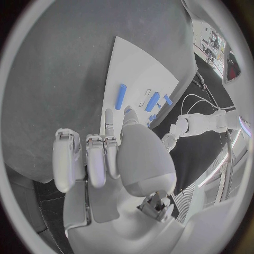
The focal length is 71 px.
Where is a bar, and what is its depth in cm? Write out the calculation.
Pixel: (121, 96)
Edges: (117, 109), (123, 84)
Size in the image = sqrt((123 - 117)^2 + (109 - 84)^2) = 26 px
True size ≈ 5.5 cm
Distance = focal length * true size / size in the image = 71 * 5.5 / 26 = 15.0 cm
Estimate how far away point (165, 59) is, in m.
0.153
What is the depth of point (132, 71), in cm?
13.5
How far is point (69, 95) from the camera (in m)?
0.101
